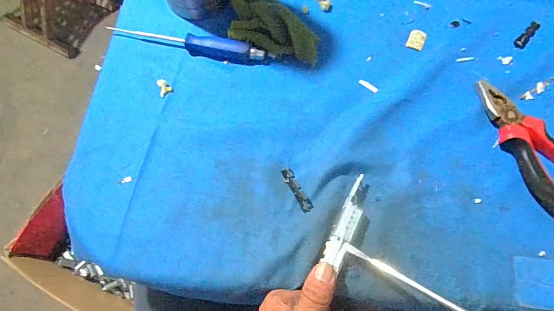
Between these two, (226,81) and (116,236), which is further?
(226,81)

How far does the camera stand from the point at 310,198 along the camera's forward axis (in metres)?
0.321

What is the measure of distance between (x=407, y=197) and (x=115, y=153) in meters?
0.295

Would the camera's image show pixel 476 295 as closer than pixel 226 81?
Yes

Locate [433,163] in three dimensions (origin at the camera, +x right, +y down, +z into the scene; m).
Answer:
(0.154, 0.008, 0.332)

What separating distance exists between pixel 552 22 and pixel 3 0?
169.3 centimetres

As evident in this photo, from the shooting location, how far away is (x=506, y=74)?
36.6 centimetres

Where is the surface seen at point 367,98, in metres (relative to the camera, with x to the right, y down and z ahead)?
(0.096, -0.061, 0.359)

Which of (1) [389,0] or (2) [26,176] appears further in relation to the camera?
(2) [26,176]

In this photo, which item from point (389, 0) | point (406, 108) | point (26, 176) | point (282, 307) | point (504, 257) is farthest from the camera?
point (26, 176)

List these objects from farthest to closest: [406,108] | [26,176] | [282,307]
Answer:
[26,176] → [406,108] → [282,307]

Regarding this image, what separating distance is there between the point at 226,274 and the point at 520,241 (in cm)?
26.7

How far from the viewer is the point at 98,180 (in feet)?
1.101

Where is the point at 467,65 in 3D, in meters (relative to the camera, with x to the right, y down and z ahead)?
(0.210, -0.099, 0.371)

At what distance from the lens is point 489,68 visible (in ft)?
1.211

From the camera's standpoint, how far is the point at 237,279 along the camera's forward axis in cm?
29.8

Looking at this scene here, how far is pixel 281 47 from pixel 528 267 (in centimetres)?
31.9

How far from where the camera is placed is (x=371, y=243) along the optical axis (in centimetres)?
30.3

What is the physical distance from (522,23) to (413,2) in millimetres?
124

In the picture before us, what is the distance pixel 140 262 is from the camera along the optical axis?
30.6cm

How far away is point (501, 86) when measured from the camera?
1.185ft

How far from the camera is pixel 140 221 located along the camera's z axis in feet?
1.054

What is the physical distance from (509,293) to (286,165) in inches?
8.81
